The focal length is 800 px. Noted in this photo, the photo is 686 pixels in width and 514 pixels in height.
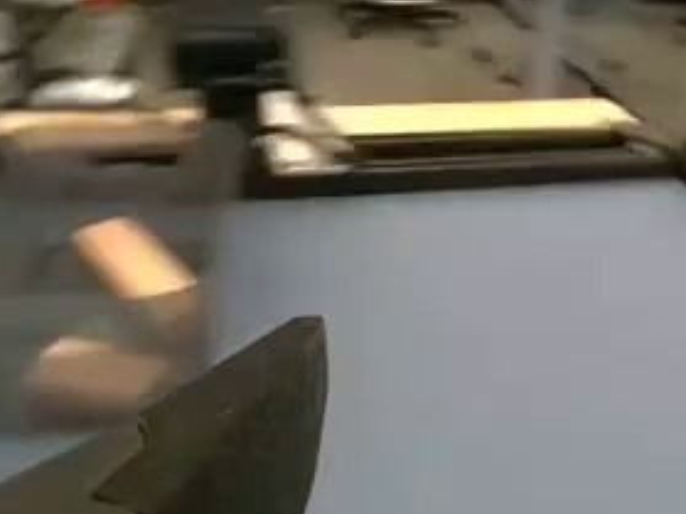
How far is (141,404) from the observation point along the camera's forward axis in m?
0.384

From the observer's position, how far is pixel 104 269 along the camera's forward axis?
0.490 metres

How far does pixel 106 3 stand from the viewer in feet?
9.382

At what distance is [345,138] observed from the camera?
0.613 metres

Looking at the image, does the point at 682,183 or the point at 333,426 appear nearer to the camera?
the point at 333,426

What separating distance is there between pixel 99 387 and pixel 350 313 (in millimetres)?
149

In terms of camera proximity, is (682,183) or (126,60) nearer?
(682,183)

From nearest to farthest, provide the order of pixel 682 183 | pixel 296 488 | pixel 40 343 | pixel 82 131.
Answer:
1. pixel 296 488
2. pixel 40 343
3. pixel 82 131
4. pixel 682 183

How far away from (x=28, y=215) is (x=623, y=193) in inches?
16.57

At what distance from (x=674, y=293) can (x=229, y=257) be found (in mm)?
285

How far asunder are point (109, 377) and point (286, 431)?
30.2cm

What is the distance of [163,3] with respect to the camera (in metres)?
0.516

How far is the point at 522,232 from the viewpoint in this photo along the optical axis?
0.553 metres

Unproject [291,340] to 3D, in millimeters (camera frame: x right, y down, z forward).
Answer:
(-6, 10, 97)

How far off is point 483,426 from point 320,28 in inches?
141.10

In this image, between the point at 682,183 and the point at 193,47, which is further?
the point at 682,183

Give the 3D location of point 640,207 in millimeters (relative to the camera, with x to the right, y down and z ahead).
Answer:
(229, -37, 586)

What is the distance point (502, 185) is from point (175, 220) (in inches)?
9.75

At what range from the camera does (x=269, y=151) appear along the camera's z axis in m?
0.601

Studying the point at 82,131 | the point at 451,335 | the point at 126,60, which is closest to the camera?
the point at 451,335

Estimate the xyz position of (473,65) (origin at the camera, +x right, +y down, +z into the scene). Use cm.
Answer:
(57.2, -83.7, 338.6)

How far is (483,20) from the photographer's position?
3950 millimetres

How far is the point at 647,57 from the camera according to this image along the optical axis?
11.627ft
